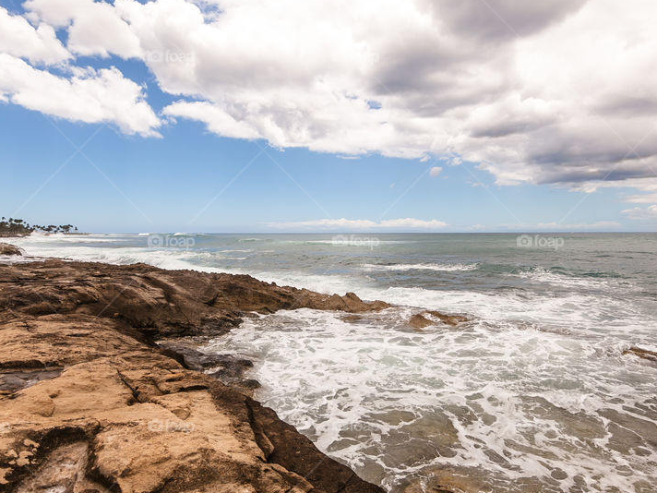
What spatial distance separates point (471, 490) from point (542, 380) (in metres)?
4.90

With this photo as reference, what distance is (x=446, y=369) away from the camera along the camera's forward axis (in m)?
8.85

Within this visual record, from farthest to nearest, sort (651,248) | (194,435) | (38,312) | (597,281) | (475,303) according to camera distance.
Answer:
(651,248) > (597,281) > (475,303) > (38,312) > (194,435)

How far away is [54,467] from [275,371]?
17.9 feet

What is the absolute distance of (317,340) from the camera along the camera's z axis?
11.2 metres

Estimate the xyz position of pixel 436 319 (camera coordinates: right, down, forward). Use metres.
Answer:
(4.10, 2.81, 13.18)

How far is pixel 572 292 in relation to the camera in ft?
65.7

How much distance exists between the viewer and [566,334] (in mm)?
11710

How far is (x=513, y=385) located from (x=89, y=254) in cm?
4501

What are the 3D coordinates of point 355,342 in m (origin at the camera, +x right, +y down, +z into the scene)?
(0.87, 3.05, 11.05)

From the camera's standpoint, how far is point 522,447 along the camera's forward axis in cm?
570

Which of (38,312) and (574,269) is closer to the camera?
(38,312)

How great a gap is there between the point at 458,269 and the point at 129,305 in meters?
26.8

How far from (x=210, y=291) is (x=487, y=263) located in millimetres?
29209

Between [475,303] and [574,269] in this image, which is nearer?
[475,303]

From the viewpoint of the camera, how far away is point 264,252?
51682 millimetres

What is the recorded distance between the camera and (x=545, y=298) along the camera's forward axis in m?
18.2

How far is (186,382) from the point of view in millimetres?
5964

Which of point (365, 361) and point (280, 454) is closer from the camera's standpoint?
point (280, 454)

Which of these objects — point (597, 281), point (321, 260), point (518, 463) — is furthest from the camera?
point (321, 260)

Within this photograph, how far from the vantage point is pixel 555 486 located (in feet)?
15.7

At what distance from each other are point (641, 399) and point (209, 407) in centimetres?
888

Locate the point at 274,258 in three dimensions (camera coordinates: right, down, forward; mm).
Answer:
(-6266, 1550, 42037)
